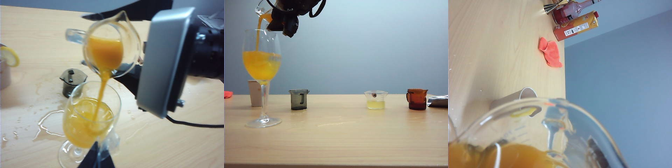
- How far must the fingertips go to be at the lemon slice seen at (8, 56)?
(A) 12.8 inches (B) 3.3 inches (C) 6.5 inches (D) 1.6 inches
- (A)
